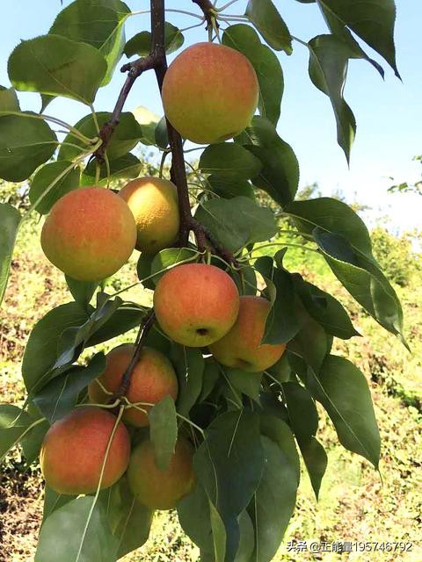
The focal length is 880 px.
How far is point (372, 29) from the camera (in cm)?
61.7
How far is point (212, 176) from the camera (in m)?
0.751
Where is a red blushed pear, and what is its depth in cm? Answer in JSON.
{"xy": [210, 93], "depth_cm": 61.8}
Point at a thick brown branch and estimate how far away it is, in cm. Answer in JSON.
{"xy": [121, 100], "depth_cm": 63.6}
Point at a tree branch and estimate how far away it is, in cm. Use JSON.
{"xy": [136, 354], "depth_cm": 65.6}
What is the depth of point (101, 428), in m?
0.623
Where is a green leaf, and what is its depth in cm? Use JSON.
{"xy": [333, 82], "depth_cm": 62.9}
